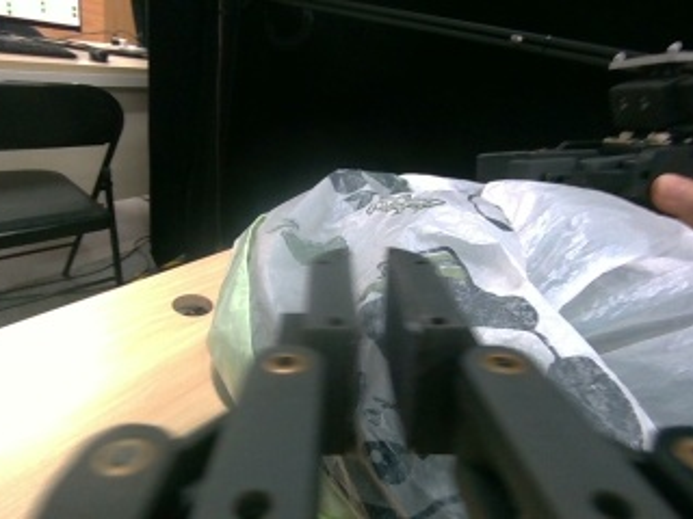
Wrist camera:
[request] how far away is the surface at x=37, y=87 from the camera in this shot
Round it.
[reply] roughly 0.96 metres
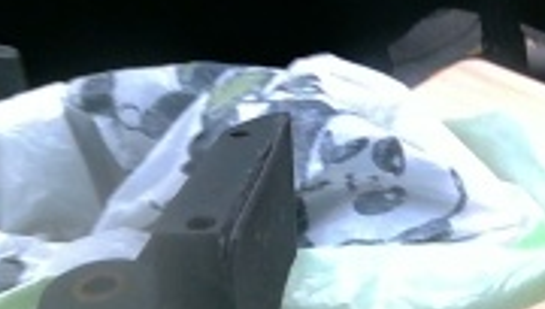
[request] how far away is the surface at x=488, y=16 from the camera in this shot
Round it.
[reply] roughly 1.65 metres
